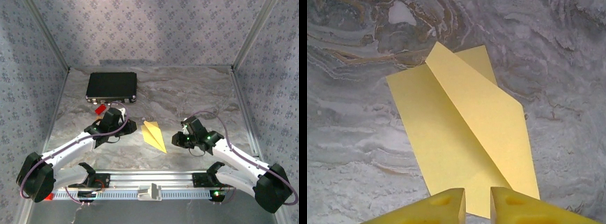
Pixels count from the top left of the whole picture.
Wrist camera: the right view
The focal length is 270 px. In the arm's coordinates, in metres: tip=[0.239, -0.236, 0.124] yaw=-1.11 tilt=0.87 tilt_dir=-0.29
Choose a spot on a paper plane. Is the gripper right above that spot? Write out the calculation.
Paper plane: at (464, 130)
Spot straight below the gripper: (370, 172)
Gap right in the image ≈ 0.072 m
Gap up in the image ≈ 0.029 m
Image right, in the arm's axes = (cos(yaw), sin(yaw)) = (cos(-1.11), sin(-1.11)) = (0.445, -0.896)
Image up, in the arm's axes = (-sin(yaw), cos(yaw)) = (0.896, 0.445)
Move = gap right × image right + gap up × image up = 0.072 × (0.445, -0.896) + 0.029 × (0.896, 0.445) = (0.058, -0.052) m
Goal = tip + move = (0.239, -0.236) + (0.058, -0.052) = (0.297, -0.288) m
Distance to move = √(0.058² + (-0.052)²) = 0.078 m
Lined up (within 0.02 m)? 0.078 ≥ 0.02, so no
